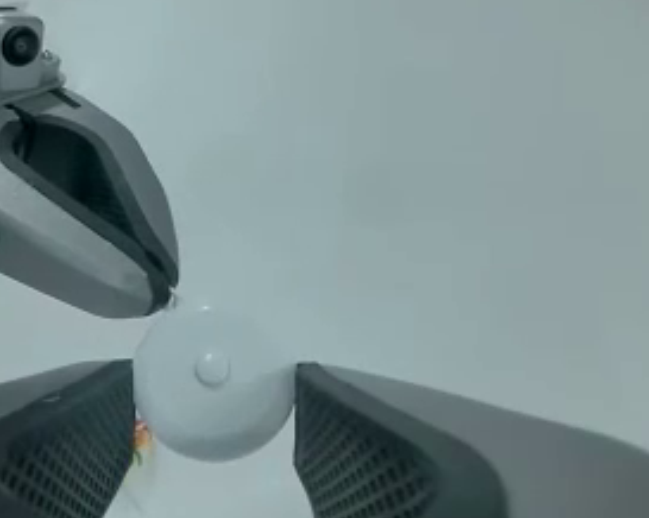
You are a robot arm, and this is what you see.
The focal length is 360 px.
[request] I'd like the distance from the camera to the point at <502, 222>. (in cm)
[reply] Looking through the camera, the point at <502, 222> is about 55.9 centimeters away.
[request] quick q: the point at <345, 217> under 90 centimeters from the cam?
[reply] yes
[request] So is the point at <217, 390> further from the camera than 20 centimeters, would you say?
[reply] no
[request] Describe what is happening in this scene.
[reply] Two dark, textured gripper fingers at the bottom of the view are on either side of a round white object with a small raised knob. Another gray gripper with a small camera mounted on it reaches in from the left, its tip close to the object. The background is a plain pale surface.
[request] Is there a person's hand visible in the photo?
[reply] No, there is no person's hand in view.
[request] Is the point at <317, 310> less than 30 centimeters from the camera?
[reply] no
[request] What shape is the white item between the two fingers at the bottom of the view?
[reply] It is round.
